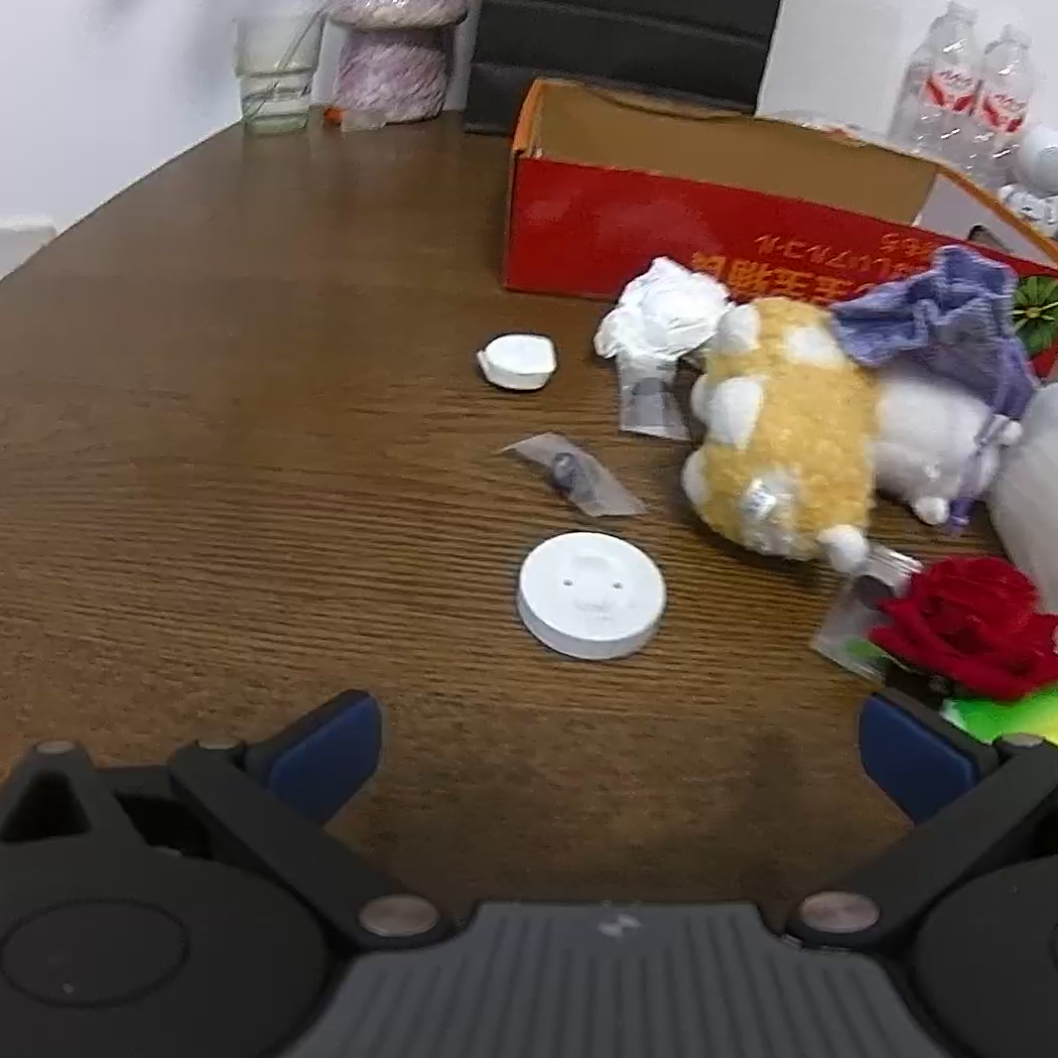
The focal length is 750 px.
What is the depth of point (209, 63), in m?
0.628
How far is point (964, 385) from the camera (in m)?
0.250
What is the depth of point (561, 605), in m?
0.203
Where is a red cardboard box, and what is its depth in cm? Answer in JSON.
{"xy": [619, 179], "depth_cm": 32.1}
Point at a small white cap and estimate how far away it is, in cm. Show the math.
Location: (590, 593)
Edge pixels: (518, 596), (665, 596)
Span in the image = 665 - 518 = 147 px
Physical span: about 4.1 cm
Distance from the camera = focal length * physical span / span in the image = 750 * 4.1 / 147 = 20.9 cm
